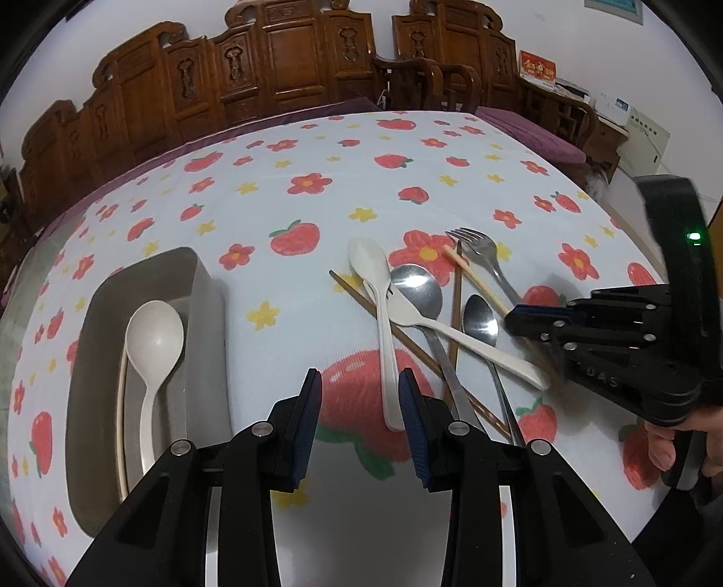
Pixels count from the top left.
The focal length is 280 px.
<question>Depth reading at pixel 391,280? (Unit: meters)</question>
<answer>It's roughly 0.210 metres from the lens.</answer>
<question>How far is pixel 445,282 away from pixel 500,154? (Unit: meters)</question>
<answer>Best guess: 0.353 metres.</answer>
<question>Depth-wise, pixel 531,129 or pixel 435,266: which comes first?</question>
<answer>It's pixel 435,266.</answer>
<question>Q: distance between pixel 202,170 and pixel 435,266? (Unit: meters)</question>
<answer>It's about 0.427 metres.</answer>
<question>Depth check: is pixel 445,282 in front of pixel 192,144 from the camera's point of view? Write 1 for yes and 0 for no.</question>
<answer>1</answer>
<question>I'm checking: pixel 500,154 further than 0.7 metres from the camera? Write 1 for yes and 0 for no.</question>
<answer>0</answer>
